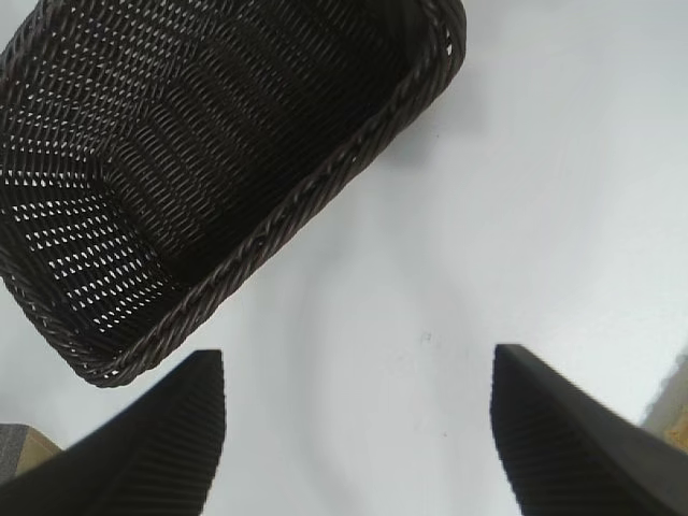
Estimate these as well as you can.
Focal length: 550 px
From the lens, the spot at pixel column 553, row 312 is about 0.330 meters away.
From the lens, the spot at pixel column 331, row 485 is about 0.373 meters away.
From the lens, the spot at pixel column 470, row 242 is about 0.345 meters away.
From the lens, the spot at pixel column 420, row 227 is about 0.355 meters away.
From the lens, the spot at pixel column 539, row 228 is about 0.332 meters away.
From the lens, the spot at pixel column 563, row 441 is about 0.087 meters away.
From where the picture was taken, the spot at pixel column 298, row 343 is about 0.381 meters away.
